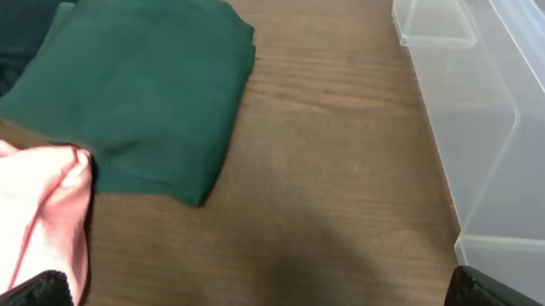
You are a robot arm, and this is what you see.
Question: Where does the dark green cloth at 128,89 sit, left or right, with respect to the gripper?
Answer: Left for the dark green cloth at 128,89.

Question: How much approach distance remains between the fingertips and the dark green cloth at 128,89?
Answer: About 15.9 cm along the axis.

